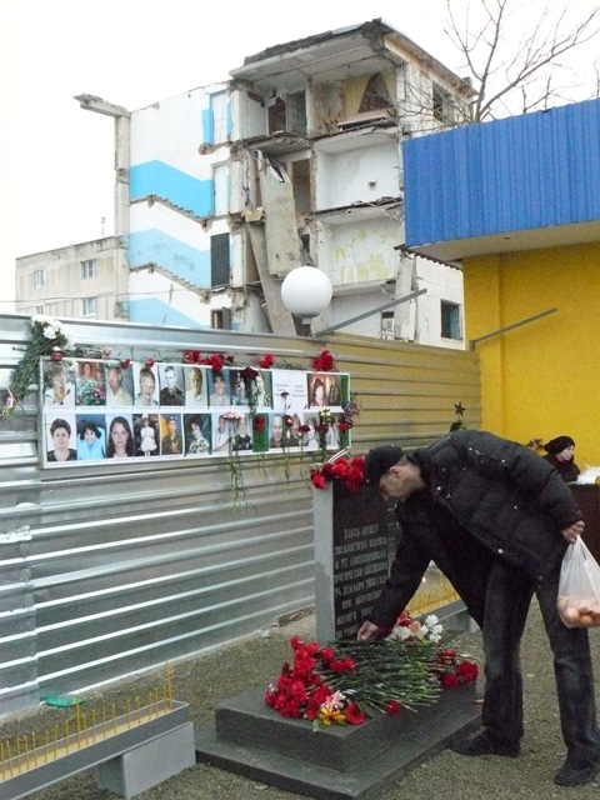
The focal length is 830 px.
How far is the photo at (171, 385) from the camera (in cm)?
512.2
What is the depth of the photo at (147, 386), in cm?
496.6
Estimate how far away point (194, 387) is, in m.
5.276
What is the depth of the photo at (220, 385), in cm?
544.1
